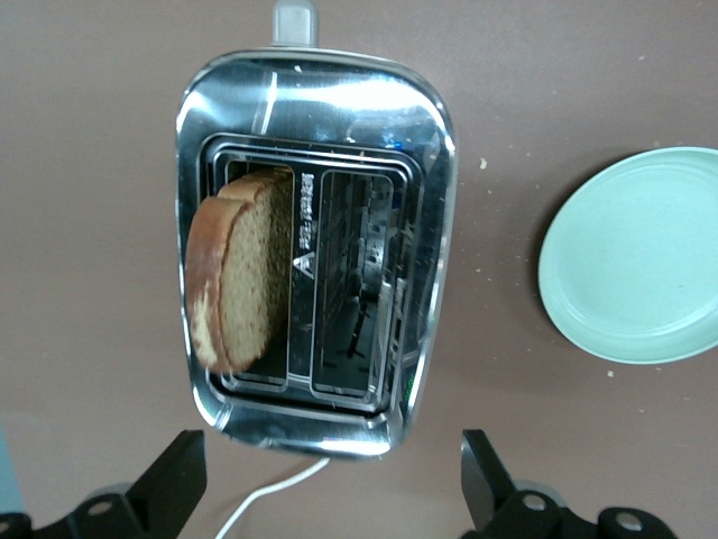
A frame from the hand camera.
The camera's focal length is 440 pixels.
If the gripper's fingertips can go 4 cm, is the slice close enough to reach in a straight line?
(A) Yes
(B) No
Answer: B
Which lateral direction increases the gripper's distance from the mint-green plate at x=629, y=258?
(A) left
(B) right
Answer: A
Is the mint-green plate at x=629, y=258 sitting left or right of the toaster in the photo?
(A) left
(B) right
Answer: B
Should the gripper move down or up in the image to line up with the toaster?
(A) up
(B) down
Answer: A
